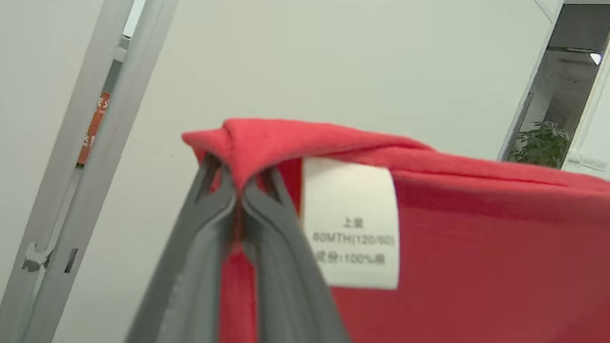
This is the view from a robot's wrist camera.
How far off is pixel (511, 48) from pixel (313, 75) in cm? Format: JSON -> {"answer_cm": 60.7}
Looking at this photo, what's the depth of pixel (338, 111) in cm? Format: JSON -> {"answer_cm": 68.5}
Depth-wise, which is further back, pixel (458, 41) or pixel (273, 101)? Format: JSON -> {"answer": "pixel (458, 41)"}
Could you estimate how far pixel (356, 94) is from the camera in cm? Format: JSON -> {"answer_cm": 70.0}
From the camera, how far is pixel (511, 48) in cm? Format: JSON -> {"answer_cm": 98.8}
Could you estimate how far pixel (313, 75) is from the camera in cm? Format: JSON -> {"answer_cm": 62.4}
